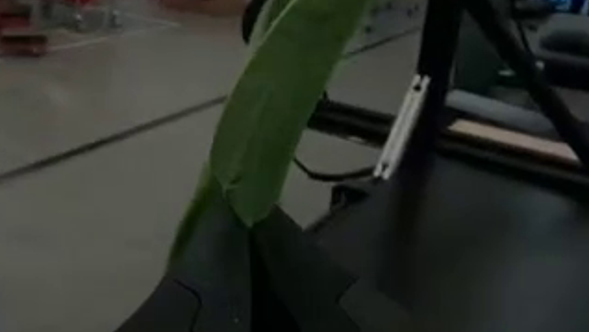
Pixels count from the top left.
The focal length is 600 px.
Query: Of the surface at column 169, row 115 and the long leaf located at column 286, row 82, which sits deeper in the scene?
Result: the surface at column 169, row 115
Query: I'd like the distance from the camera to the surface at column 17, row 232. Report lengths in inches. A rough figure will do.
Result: 84 in
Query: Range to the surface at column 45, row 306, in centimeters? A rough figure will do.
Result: 181 cm
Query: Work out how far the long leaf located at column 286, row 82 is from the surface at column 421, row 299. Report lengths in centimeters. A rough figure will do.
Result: 47 cm
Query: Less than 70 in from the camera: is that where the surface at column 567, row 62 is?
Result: yes
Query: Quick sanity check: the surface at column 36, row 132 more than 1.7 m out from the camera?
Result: yes
